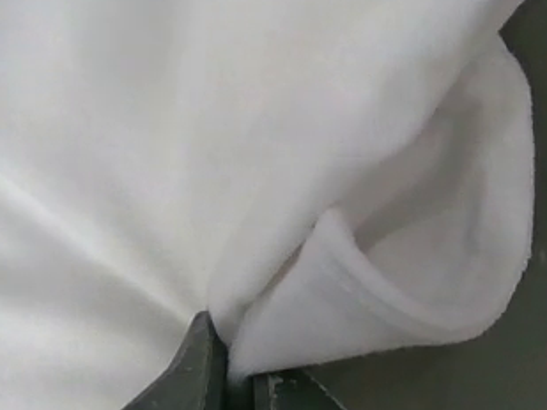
- What is the distance between the camera and point <193, 62>, in cm?
- Along the camera's viewing axis, point <193, 62> is 13.9 centimetres out.
- which is deeper point <415, 39> or point <50, 128>
- Of point <415, 39> and point <50, 128>, the one sitting further away is point <50, 128>.
- How much distance separates the camera from point <50, 101>, in cm?
- Point <50, 101> is at a depth of 14.7 centimetres.
